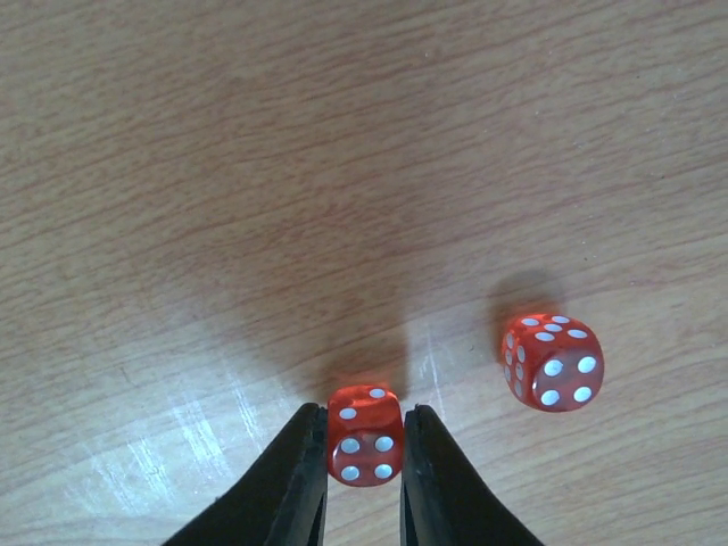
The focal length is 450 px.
### Work out how far pixel [527, 284] is from the camera's viewpoint. Give it in millimetres.
99 millimeters.

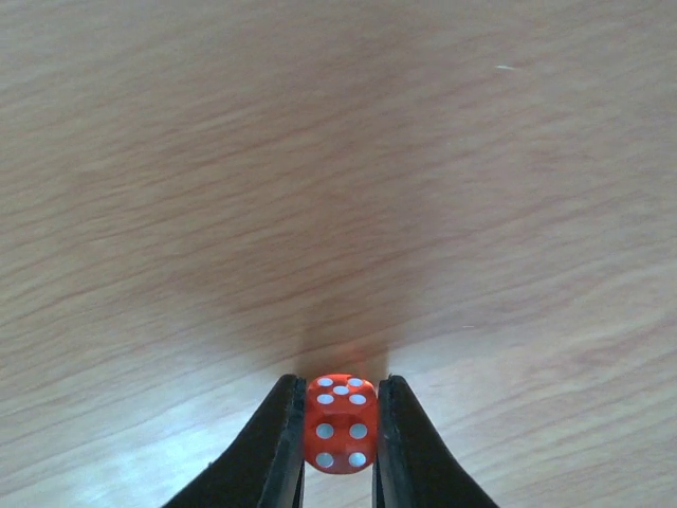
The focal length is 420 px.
### Work out how far pixel [198, 253] is from the camera's viewpoint. Give it in millimetres.
95 millimeters.

